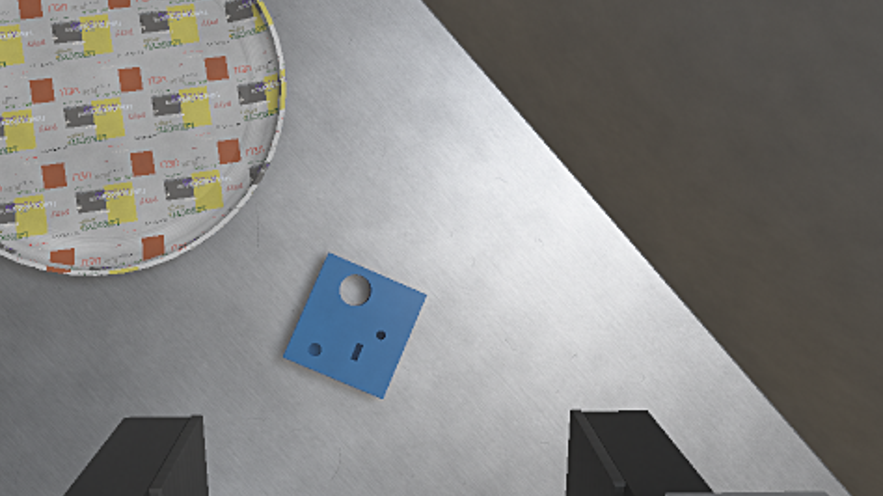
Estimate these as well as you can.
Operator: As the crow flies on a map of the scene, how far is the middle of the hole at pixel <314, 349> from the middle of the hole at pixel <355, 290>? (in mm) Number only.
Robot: 47
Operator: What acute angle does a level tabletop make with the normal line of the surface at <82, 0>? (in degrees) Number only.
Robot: 90
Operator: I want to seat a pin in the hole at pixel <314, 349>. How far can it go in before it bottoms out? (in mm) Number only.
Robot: 7
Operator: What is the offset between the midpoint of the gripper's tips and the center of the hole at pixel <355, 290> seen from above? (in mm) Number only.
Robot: 29
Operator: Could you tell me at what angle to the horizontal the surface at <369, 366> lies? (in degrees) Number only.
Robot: 1
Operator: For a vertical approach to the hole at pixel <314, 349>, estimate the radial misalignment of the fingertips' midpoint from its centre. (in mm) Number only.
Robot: 24
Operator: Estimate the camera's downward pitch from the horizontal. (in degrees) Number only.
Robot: 80
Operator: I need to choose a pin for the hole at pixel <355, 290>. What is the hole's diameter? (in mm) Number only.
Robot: 21
